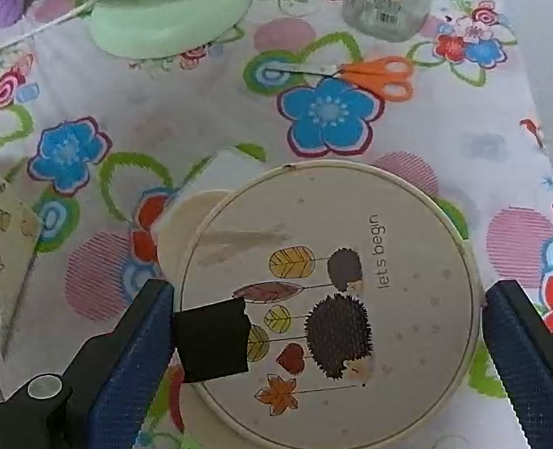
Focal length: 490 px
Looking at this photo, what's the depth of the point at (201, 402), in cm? about 11.2 cm
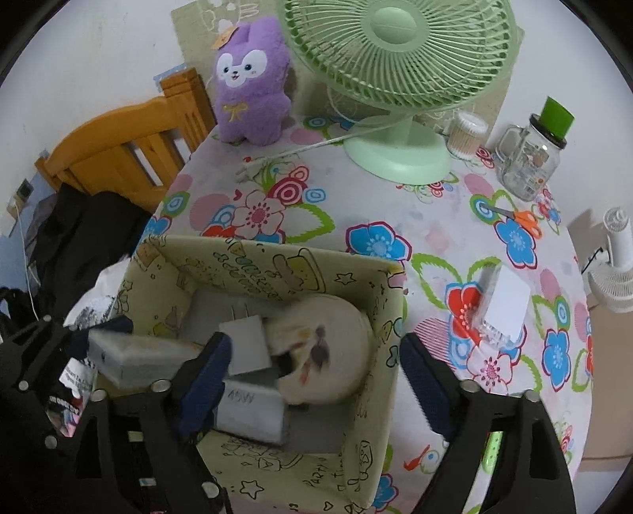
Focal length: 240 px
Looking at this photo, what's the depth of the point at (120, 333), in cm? about 12.2 cm
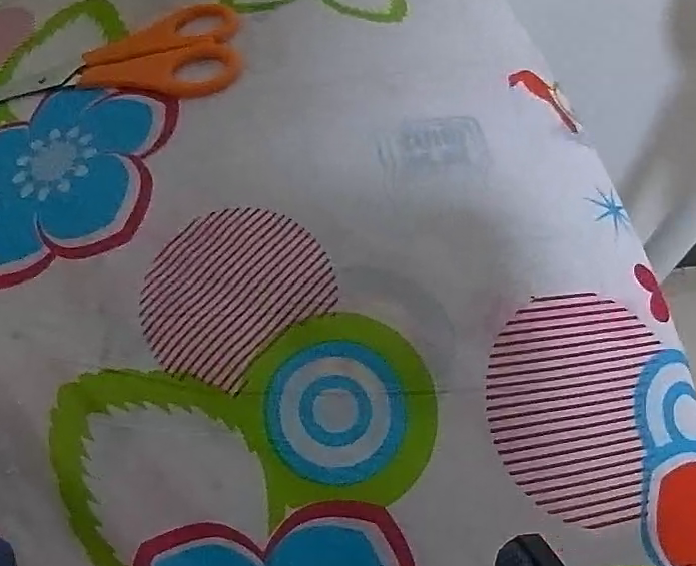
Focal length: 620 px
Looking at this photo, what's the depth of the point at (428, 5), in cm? about 23.1 cm
